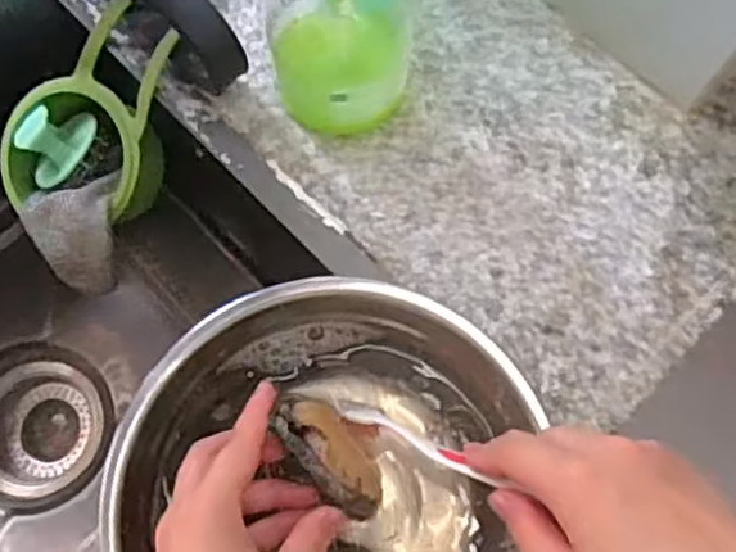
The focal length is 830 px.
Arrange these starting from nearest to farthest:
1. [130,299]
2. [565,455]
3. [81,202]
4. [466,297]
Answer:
1. [565,455]
2. [466,297]
3. [81,202]
4. [130,299]

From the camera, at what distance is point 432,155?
51.3 centimetres

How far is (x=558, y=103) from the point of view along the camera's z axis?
527mm

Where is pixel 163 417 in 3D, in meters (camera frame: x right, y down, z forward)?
(-0.103, 0.070, 0.416)

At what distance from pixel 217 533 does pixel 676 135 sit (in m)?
0.366

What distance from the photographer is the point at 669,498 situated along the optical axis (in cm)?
31.7

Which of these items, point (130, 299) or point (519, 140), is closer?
point (519, 140)

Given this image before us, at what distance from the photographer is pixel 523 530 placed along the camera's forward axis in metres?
0.345

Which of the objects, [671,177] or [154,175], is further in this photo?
[154,175]

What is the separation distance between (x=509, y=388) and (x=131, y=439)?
0.186 m

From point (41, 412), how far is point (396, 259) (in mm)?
401

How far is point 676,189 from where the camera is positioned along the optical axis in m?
0.511

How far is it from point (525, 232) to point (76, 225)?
298mm

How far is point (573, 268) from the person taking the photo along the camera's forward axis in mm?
495

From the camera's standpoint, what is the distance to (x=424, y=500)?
443 mm

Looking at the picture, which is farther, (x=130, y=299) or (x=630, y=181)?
(x=130, y=299)

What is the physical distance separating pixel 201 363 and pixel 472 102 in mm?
240

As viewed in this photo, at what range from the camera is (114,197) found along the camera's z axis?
0.561m

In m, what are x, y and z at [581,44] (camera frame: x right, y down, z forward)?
(0.139, -0.153, 0.538)

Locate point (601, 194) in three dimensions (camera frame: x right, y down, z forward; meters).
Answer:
(0.143, -0.051, 0.508)

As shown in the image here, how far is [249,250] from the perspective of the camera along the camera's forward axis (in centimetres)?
68.5

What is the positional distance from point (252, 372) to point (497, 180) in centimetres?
19.4

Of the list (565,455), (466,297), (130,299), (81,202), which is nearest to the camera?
(565,455)
